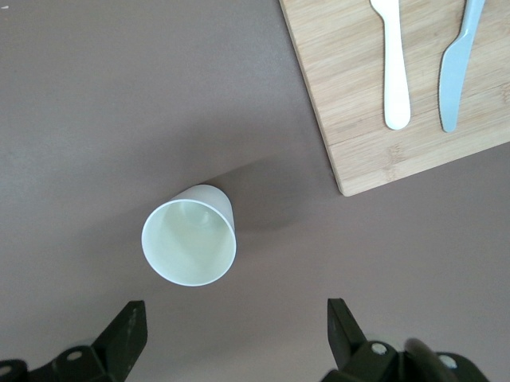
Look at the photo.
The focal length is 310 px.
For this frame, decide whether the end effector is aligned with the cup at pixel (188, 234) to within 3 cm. No.
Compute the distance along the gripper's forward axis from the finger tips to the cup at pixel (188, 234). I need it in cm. 15.1 cm.
